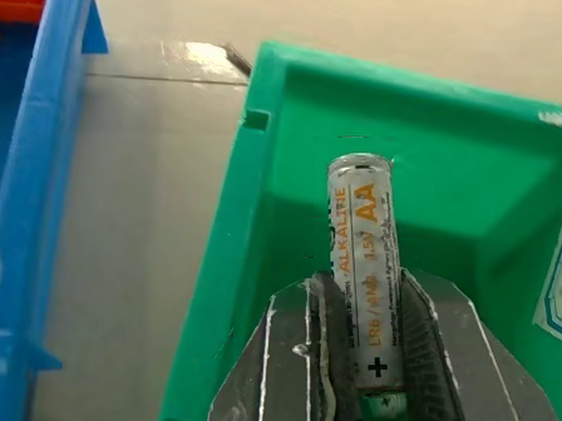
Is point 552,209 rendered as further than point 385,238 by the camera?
Yes

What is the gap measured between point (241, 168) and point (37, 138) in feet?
0.20

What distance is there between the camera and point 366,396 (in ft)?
0.27

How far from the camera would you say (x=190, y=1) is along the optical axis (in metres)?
0.29

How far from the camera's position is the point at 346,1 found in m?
0.31

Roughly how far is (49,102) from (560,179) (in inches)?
6.54

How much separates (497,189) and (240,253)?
0.355 feet

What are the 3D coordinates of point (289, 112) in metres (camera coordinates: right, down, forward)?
(0.003, -0.033, 0.168)

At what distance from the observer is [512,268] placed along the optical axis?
0.18m

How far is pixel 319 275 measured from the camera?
91 millimetres

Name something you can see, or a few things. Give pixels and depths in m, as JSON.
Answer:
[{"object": "AA battery", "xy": [359, 258], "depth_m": 0.093}, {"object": "green bin", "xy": [464, 163], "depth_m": 0.173}]

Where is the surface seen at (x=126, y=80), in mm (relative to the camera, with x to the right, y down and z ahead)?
(-77, -65, 255)

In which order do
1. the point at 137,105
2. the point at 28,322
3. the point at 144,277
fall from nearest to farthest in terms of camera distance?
the point at 28,322
the point at 144,277
the point at 137,105

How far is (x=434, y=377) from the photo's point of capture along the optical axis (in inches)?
2.52

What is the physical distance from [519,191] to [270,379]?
0.491 ft

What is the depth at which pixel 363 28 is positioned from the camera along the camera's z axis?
297mm

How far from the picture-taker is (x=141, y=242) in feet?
0.68

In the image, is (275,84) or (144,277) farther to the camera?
(144,277)
